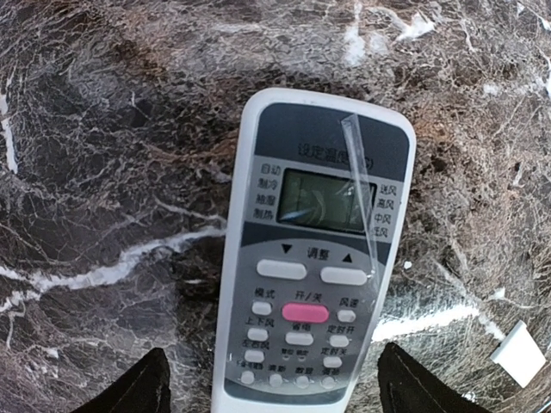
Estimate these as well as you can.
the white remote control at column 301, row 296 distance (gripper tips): 0.03 m
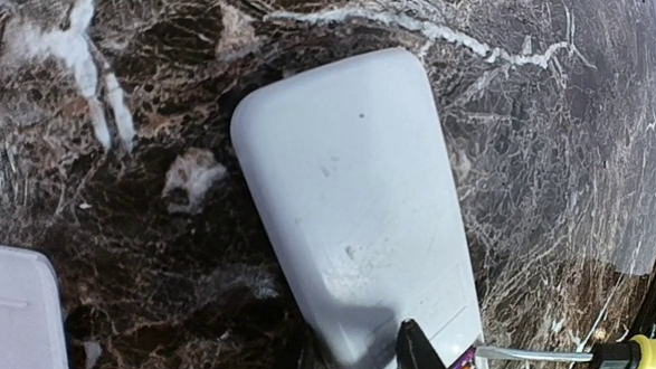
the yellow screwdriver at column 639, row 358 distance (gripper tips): 0.11 m
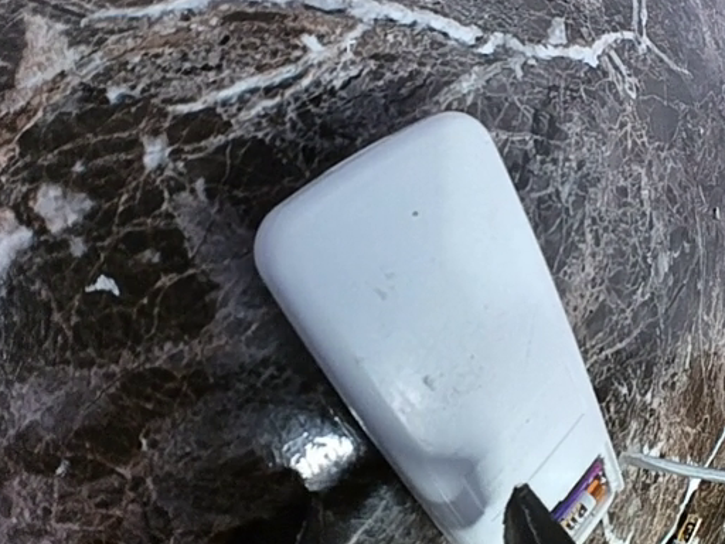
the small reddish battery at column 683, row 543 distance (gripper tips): 0.20 m
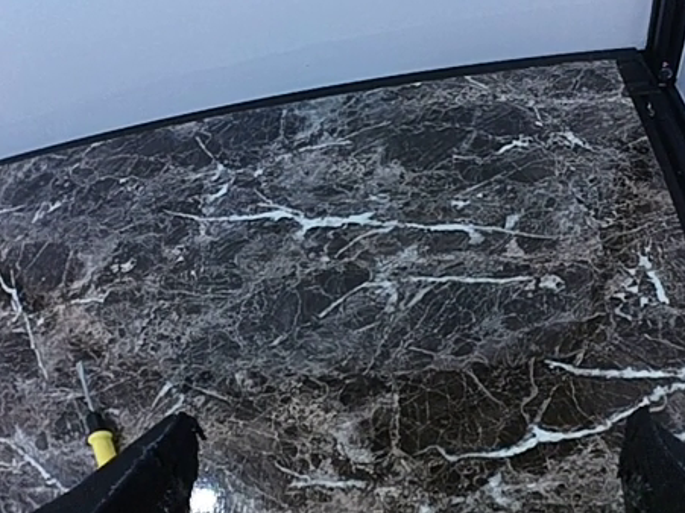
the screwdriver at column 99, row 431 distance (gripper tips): 0.33 m
